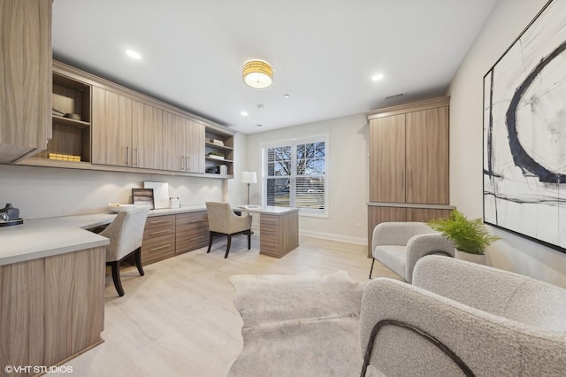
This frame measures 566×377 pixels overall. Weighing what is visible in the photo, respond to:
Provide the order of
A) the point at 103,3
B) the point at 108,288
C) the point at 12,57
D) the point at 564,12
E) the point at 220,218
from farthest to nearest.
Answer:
the point at 220,218 → the point at 108,288 → the point at 103,3 → the point at 12,57 → the point at 564,12

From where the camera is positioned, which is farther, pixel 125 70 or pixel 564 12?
pixel 125 70

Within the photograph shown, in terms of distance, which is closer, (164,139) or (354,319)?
(354,319)

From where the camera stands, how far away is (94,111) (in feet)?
7.98

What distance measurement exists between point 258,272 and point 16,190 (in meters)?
2.92

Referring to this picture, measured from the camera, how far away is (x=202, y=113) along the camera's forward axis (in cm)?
391

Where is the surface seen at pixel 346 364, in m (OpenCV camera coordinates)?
(0.41, 1.15, 1.26)

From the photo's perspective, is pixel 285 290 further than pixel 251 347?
Yes

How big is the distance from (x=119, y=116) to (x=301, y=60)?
2.55 m

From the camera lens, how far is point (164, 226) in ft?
9.89

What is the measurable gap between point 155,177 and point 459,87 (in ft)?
15.5

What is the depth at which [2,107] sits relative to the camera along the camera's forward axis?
3.65 ft

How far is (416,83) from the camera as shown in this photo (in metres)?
2.78

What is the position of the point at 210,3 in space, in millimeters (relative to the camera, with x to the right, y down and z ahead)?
(-589, -1507, 1577)

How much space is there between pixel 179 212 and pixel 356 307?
2.88 meters

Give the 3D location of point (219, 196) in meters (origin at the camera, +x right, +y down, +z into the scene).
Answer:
(-1.56, 0.21, 4.76)

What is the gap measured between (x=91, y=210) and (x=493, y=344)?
3.93m

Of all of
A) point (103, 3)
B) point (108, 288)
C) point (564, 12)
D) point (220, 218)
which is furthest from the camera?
point (220, 218)

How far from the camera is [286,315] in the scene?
172cm

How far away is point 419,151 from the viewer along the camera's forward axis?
2.93 metres

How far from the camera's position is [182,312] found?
1.78m

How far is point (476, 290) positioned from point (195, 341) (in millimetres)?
1810

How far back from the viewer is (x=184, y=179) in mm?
3910
